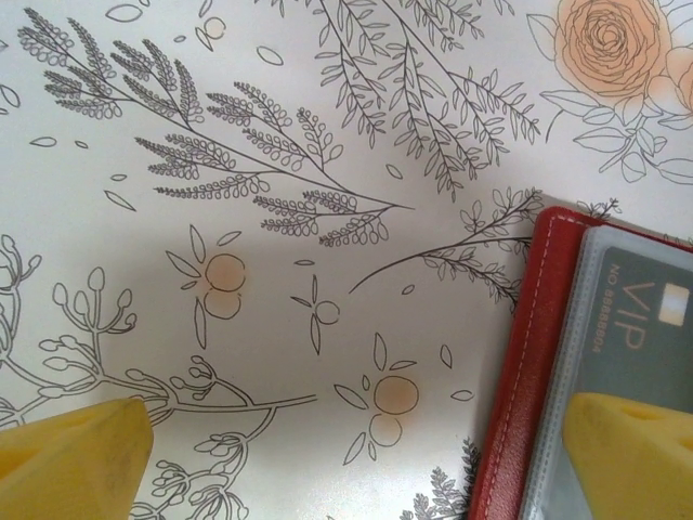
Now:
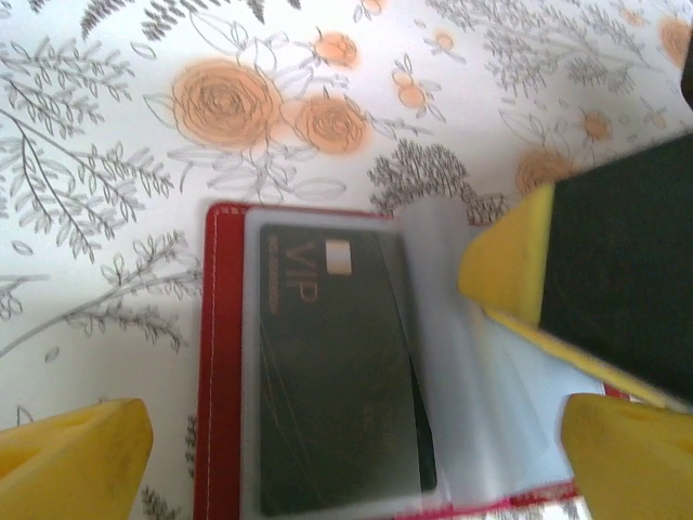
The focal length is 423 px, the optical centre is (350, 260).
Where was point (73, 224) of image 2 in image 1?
[440, 155]
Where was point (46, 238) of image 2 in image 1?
[415, 165]
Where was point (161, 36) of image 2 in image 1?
out of view
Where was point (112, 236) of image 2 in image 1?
[474, 177]
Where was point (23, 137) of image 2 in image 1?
[406, 42]
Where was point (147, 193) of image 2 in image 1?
[514, 135]
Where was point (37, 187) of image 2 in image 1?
[413, 105]
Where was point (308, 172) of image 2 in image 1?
[677, 147]
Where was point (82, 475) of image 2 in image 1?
on the gripper
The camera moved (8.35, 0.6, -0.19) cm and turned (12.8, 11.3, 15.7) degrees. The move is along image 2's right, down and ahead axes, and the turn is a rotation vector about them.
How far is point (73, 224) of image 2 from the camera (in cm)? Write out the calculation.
Same point in image 1: (440, 155)
Lens distortion: small
Without the rotation = (440, 155) rotated by (-12.8, -11.3, -15.7) degrees = (337, 243)
Shift in x = 337 - 73 = 264 px
Pixels from centre = 337 - 350 = -13 px
Depth = (focal length * move right - pixels from centre * move ahead) / shift = (423 * 8.35 - (-13) * (-0.19)) / 264 = (3532.05 - 2.47) / 264 = 3529.58 / 264 = 13.4 cm
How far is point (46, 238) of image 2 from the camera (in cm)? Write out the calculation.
Same point in image 1: (415, 165)
Lens distortion: small
Without the rotation = (415, 165) rotated by (-12.8, -11.3, -15.7) degrees = (317, 258)
Shift in x = 317 - 46 = 271 px
Pixels from centre = 317 - 350 = -33 px
Depth = (focal length * move right - pixels from centre * move ahead) / shift = (423 * 8.35 - (-33) * (-0.19)) / 271 = (3532.05 - 6.27) / 271 = 3525.78 / 271 = 13.0 cm
